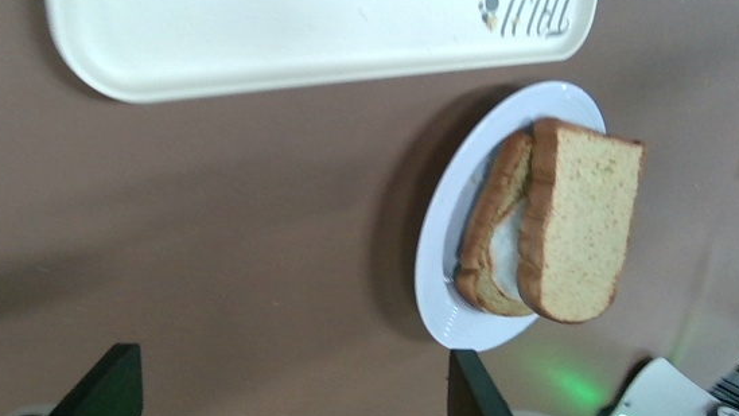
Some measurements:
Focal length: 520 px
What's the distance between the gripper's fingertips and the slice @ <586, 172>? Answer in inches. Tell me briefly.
11.4 inches in a straight line.

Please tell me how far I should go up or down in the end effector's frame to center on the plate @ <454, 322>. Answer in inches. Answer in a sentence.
You'd move 2.6 inches down.

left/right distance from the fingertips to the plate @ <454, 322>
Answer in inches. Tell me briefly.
4.1 inches right, more or less.

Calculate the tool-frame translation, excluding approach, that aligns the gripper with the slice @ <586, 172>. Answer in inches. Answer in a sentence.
The gripper should go 7.6 inches right and 1.9 inches up.

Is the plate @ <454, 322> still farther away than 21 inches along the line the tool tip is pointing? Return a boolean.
False

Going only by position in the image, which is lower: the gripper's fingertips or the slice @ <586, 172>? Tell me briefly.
The gripper's fingertips are lower in the image.

